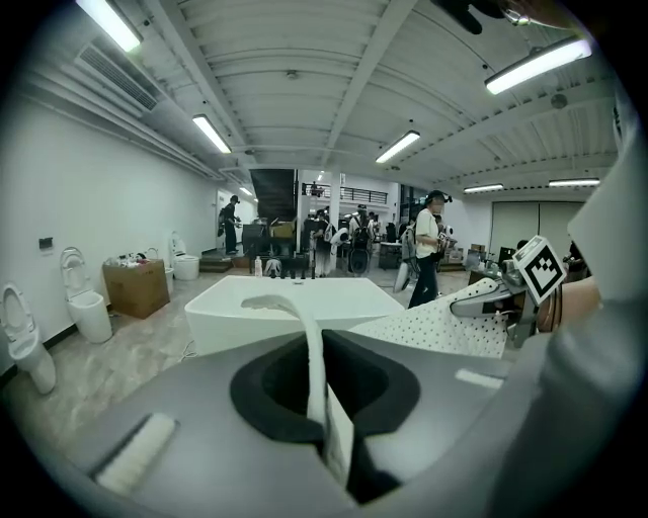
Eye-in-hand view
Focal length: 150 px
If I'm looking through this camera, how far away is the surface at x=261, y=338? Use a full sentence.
In camera coordinates, the surface at x=261, y=338 has a depth of 0.85m.
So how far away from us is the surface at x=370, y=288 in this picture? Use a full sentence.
In camera coordinates, the surface at x=370, y=288 has a depth of 1.39m.
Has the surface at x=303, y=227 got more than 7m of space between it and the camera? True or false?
False
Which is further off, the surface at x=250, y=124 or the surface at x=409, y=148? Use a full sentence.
Given the surface at x=250, y=124 and the surface at x=409, y=148, the farther one from the lens is the surface at x=409, y=148.
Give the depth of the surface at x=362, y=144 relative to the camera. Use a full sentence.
The surface at x=362, y=144 appears at a camera distance of 2.80m.
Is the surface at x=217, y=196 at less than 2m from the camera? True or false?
False
